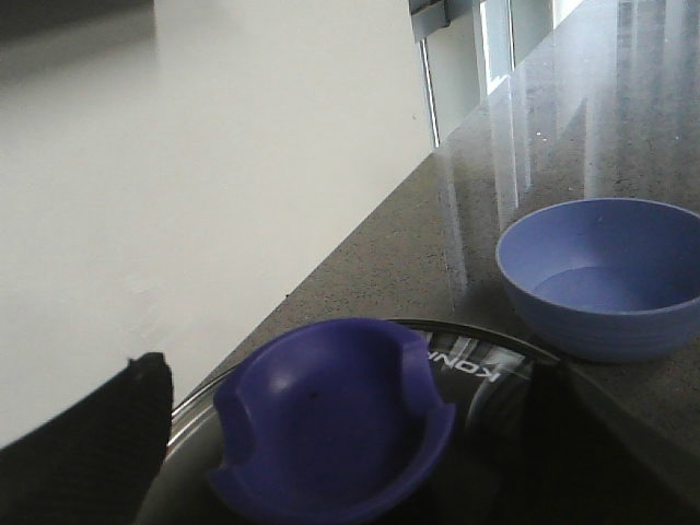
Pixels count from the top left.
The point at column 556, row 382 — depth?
about 10.1 cm
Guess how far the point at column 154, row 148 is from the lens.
about 37.8 cm
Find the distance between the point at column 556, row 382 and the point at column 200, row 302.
about 36.4 cm
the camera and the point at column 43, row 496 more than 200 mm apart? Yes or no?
no
